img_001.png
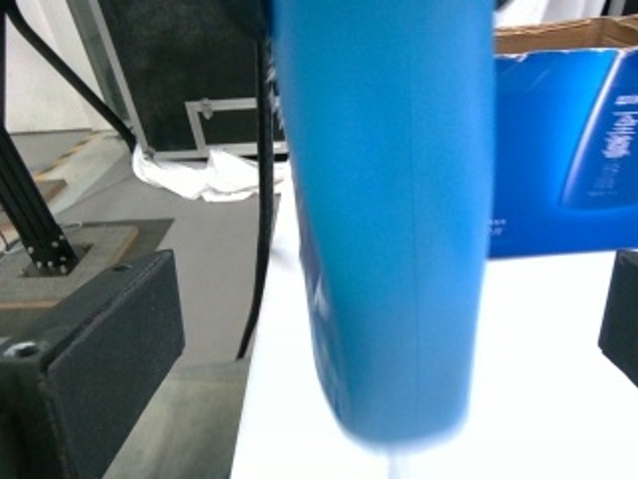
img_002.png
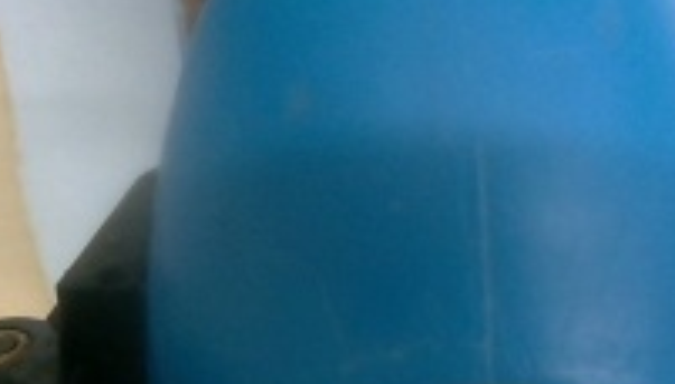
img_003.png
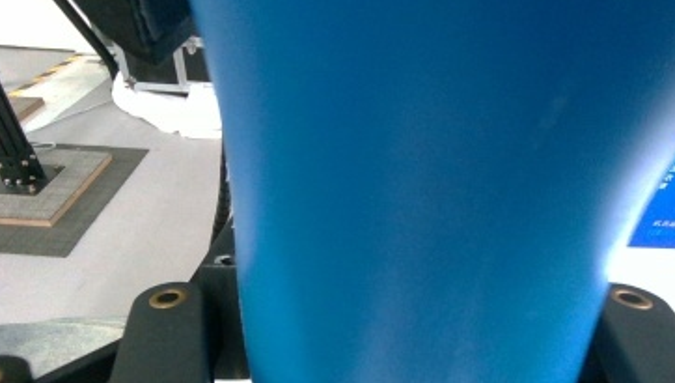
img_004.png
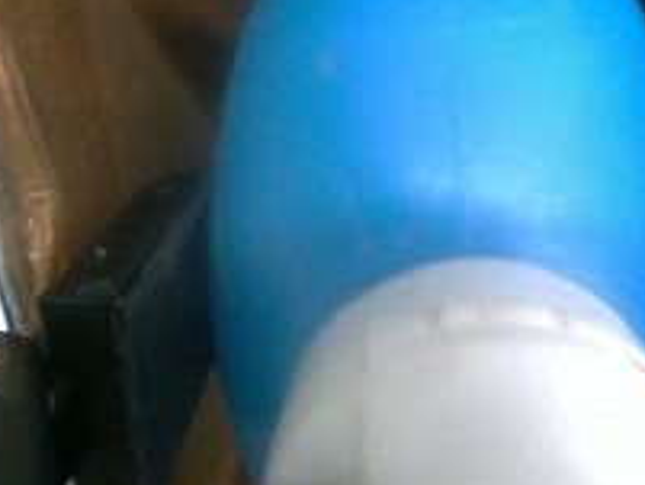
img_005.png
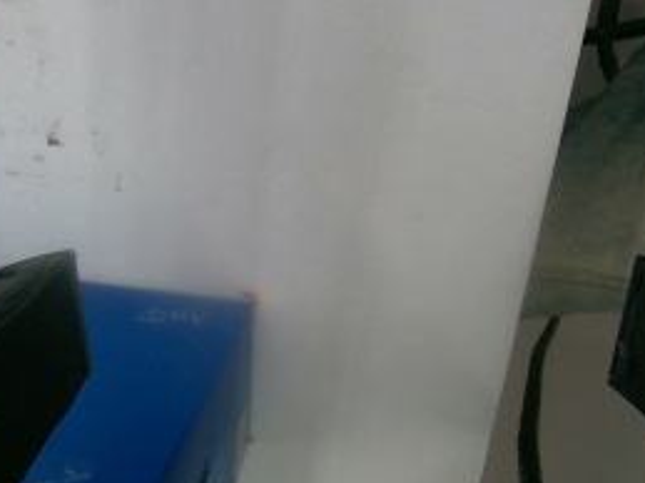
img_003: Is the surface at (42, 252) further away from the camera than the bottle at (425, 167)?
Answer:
Yes
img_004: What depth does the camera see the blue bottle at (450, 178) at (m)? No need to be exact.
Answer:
0.06
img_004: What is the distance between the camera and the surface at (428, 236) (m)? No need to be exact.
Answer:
0.07
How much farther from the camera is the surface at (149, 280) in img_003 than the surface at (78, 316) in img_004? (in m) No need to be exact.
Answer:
1.04
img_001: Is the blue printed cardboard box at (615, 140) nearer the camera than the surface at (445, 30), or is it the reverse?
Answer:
surface at (445, 30)
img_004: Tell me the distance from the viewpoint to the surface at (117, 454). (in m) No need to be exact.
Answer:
0.07
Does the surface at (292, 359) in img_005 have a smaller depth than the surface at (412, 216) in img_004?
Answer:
No
